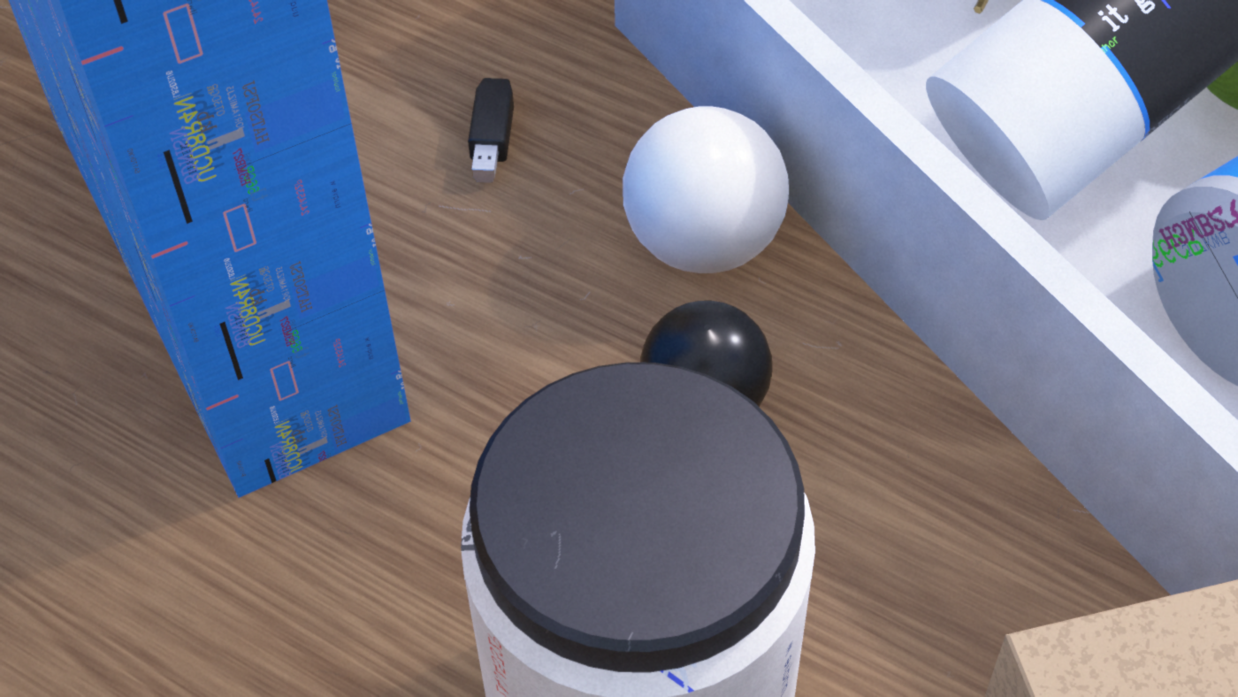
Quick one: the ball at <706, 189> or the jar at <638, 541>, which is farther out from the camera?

The ball.

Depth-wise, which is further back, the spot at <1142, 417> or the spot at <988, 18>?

The spot at <988, 18>.

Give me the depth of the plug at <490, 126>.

670 millimetres.

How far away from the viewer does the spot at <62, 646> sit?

565 millimetres.

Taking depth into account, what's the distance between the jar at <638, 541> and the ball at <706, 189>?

190 millimetres.

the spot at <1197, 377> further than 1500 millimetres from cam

Nope.

